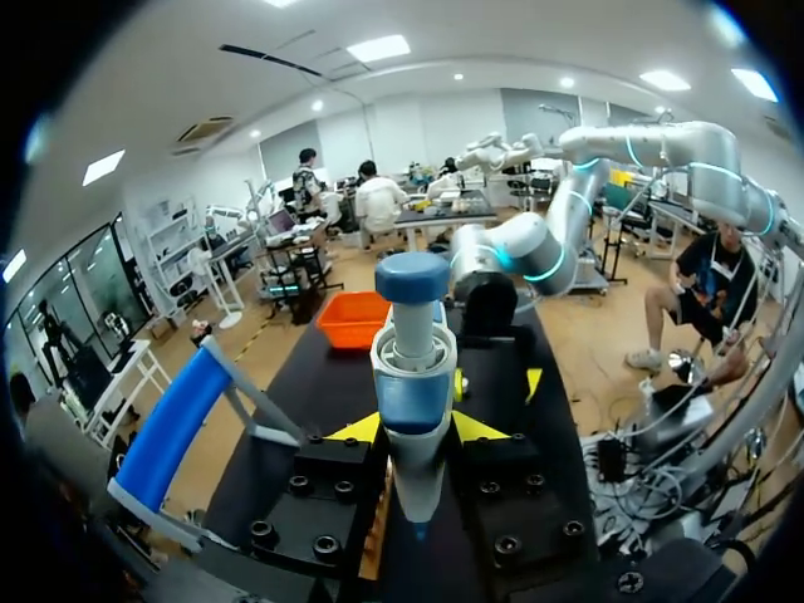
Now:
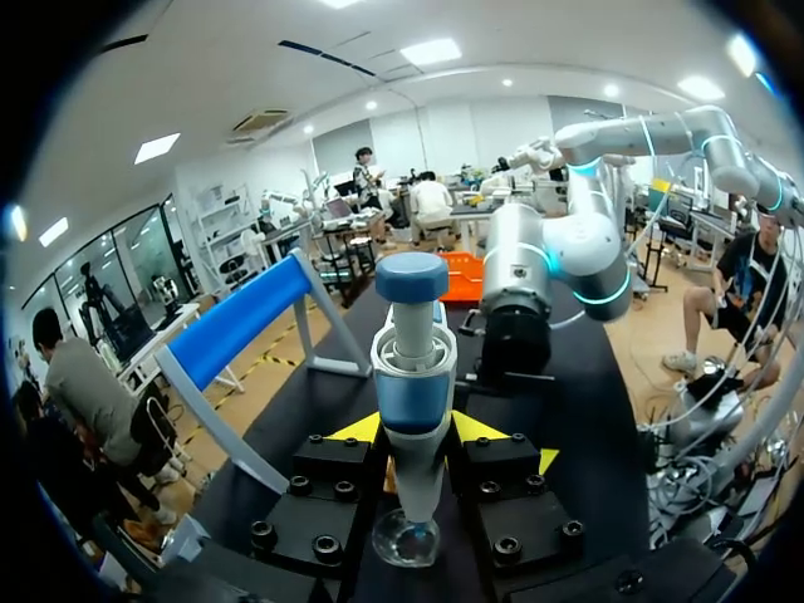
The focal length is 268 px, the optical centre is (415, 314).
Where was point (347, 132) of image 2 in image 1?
[294, 134]
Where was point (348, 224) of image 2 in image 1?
[292, 238]
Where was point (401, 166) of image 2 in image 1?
[348, 167]
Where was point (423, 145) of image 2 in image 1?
[371, 143]
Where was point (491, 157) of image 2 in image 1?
[440, 153]
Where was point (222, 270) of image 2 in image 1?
[173, 293]
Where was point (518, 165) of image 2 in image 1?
[466, 166]
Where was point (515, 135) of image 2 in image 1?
[465, 129]
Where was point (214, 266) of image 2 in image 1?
[165, 287]
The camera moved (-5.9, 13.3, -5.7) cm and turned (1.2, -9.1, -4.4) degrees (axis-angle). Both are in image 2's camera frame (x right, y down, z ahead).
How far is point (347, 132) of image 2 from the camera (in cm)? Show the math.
Match in image 1: (294, 134)
Lens distortion: too large to triangulate
Estimated depth ≈ 485.0 cm
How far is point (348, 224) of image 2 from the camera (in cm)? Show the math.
Match in image 1: (292, 238)
Lens distortion: too large to triangulate
Estimated depth ≈ 211.1 cm
